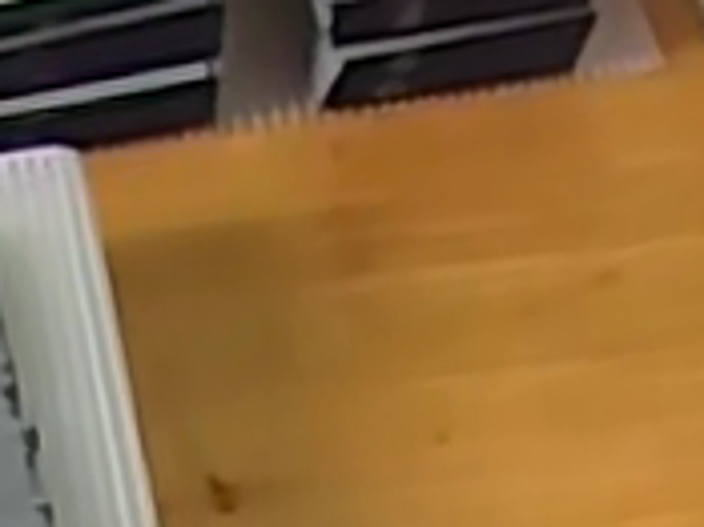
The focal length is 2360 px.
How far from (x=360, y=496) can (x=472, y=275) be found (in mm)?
57

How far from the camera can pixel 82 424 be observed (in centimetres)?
37.5

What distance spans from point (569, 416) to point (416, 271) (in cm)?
4.5

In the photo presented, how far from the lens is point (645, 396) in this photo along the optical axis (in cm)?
42.2

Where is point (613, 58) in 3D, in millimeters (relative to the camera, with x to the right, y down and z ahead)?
(53, -41, 487)

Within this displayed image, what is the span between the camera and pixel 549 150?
0.470 meters

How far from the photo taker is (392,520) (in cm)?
40.5

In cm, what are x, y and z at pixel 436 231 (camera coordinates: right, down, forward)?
(1.6, -0.6, 45.4)

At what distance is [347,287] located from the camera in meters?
0.443

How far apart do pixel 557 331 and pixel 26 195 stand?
10.0cm

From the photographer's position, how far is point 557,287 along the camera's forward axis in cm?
44.4

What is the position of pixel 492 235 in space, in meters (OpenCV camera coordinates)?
(0.027, -0.005, 0.453)

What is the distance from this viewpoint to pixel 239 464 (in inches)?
16.27

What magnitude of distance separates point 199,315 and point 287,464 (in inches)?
1.52

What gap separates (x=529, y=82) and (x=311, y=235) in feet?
0.199

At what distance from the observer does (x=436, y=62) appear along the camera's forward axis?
469 mm

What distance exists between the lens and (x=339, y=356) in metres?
0.431
